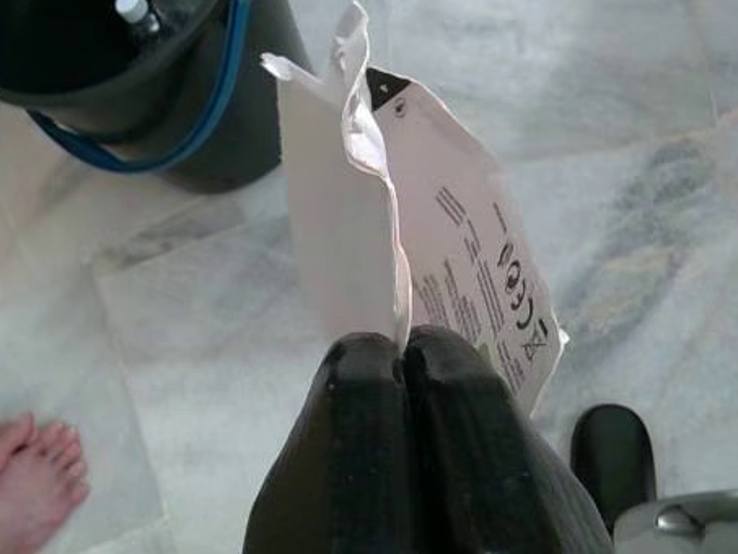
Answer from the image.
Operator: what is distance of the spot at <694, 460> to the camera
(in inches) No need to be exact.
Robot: It's about 25 inches away.
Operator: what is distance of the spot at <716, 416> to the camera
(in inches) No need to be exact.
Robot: It's about 25 inches away.
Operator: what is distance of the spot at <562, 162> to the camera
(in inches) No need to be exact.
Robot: It's about 28 inches away.
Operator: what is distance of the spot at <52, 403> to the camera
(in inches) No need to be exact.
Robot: It's about 32 inches away.
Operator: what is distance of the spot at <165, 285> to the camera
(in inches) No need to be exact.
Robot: It's about 31 inches away.
